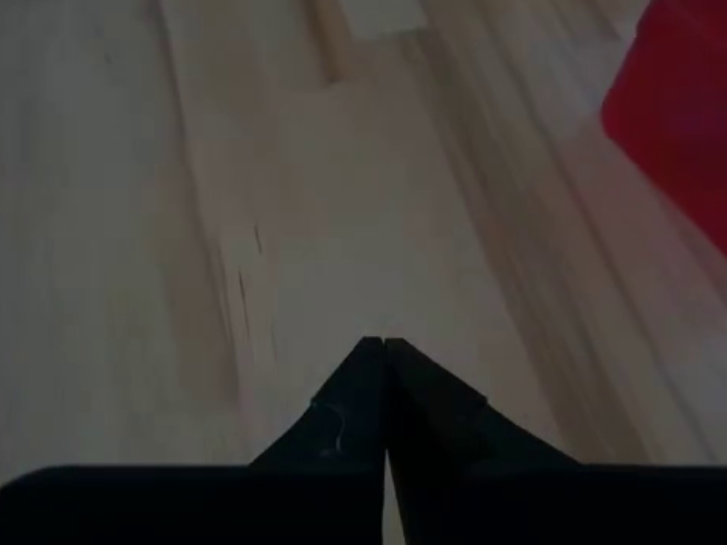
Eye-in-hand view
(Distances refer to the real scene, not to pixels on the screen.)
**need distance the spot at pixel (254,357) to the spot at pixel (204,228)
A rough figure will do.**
approx 60 mm

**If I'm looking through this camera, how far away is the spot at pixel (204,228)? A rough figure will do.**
Looks like 210 mm.

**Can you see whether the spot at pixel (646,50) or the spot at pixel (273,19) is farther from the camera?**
The spot at pixel (273,19) is deeper.

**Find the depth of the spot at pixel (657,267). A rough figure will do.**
I'd say 218 mm.

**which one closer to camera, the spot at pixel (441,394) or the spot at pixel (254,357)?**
Closer: the spot at pixel (441,394)

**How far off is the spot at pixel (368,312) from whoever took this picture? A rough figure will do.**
It's 201 mm away.

